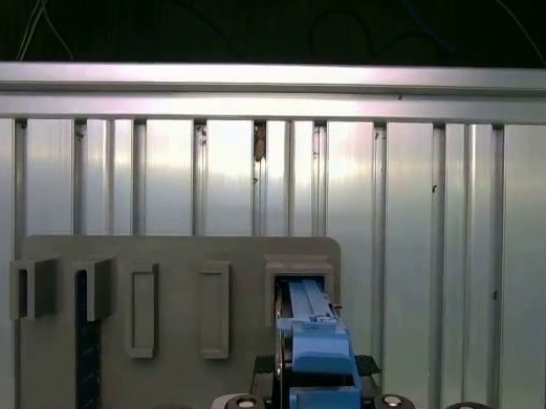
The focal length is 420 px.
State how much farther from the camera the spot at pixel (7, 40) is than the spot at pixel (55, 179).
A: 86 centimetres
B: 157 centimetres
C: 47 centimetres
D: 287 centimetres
A
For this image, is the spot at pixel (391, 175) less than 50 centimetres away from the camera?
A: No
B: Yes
B
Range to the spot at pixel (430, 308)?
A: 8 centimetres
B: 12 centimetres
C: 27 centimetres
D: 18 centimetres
C
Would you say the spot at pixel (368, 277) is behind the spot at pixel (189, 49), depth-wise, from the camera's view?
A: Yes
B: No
B
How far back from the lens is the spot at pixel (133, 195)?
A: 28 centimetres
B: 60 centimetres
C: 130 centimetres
A
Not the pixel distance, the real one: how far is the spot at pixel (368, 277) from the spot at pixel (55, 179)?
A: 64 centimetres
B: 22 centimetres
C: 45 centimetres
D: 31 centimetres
B
